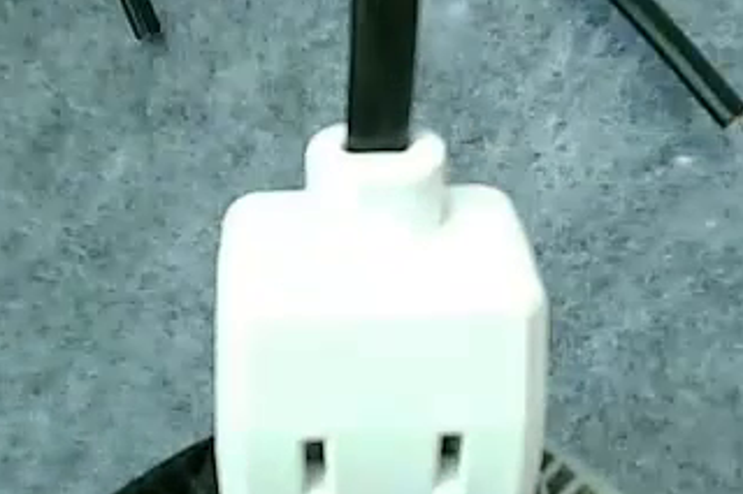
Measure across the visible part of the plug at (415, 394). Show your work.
Physical size ~ 3.3 cm
Edge pixels: (217, 394), (544, 394)
Size in the image = 544 - 217 = 327 px
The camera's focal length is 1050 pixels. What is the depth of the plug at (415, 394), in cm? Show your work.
Distance = focal length * physical size / size in the image = 1050 * 3.3 / 327 = 10.6 cm
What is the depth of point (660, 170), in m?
0.16
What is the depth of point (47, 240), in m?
0.17
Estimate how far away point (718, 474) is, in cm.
16.3
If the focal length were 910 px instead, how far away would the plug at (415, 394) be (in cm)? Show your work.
Distance = focal length * physical size / size in the image = 910 * 3.3 / 327 = 9.2 cm
